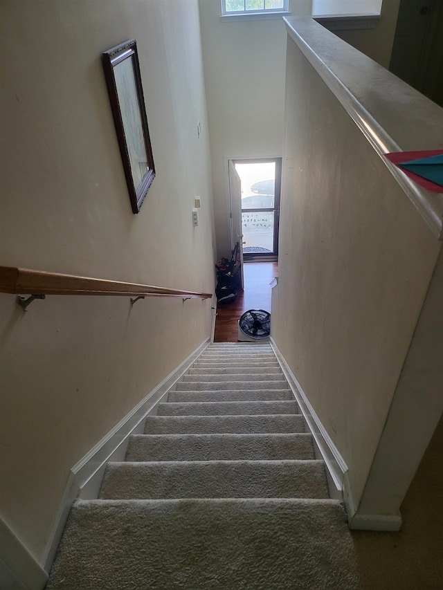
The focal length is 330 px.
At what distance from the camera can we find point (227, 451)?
56.3 inches

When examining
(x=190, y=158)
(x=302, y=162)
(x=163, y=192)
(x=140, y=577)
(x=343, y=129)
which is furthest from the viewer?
(x=190, y=158)

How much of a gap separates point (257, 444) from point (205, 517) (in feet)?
1.58

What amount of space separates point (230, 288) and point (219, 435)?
16.3 feet

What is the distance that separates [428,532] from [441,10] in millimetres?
3017

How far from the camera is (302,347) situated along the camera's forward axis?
2.04 m

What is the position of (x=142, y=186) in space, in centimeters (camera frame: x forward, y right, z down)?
(183, -43, -59)

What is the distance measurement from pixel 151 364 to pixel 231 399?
54 centimetres

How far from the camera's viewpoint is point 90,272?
123cm

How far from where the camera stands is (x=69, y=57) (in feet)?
3.51

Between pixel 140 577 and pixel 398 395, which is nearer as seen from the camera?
pixel 398 395

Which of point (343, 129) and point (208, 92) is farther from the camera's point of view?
point (208, 92)

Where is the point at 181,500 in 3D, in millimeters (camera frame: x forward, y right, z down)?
(1057, -128, 651)

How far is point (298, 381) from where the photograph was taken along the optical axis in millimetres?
2113

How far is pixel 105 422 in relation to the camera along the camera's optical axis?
1.35 m

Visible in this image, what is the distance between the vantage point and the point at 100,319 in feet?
4.29

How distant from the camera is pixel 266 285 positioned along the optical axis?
6766mm

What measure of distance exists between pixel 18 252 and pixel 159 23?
2.39 meters

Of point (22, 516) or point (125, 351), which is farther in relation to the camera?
point (125, 351)

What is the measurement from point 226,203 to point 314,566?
19.9ft

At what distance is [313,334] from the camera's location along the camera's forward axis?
5.59ft

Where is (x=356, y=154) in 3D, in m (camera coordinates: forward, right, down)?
(1.02, 0.41, -0.43)

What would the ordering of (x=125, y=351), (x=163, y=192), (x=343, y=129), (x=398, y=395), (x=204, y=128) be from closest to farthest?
(x=398, y=395)
(x=343, y=129)
(x=125, y=351)
(x=163, y=192)
(x=204, y=128)
